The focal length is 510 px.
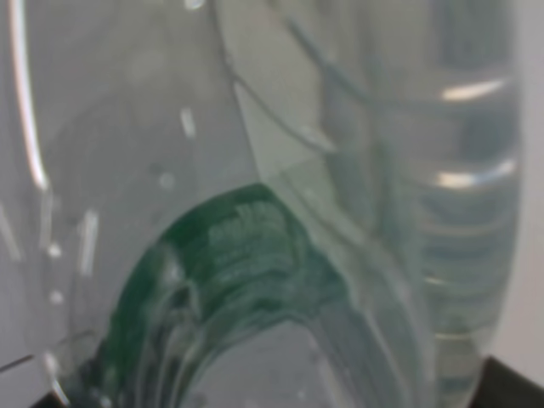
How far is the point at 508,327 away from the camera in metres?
0.258

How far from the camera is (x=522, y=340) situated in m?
0.255
